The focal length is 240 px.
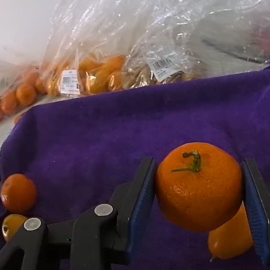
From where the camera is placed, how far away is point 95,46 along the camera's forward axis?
342 mm

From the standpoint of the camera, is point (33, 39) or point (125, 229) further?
point (33, 39)

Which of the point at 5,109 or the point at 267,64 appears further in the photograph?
the point at 5,109

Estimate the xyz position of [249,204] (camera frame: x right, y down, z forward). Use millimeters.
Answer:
(44, 30, 88)

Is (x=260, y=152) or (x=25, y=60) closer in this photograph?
(x=260, y=152)

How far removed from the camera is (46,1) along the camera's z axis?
384 millimetres

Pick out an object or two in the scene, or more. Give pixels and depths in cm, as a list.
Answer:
- tangerine [198,186]: 9.5 cm
- bags [194,7]: 23.5 cm

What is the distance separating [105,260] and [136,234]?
1.7 cm

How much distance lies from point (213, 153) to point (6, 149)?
0.836 feet

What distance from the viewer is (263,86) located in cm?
21.2

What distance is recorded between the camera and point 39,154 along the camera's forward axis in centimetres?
29.0

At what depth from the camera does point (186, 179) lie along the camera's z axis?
9.8 cm

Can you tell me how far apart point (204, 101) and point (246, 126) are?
5.4 centimetres

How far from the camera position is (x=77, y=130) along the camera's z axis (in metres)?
0.291

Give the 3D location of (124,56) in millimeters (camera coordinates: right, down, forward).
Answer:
(-19, -113, 348)

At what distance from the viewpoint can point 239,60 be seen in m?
0.261

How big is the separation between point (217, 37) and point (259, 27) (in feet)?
0.160

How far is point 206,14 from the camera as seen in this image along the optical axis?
22.8 centimetres
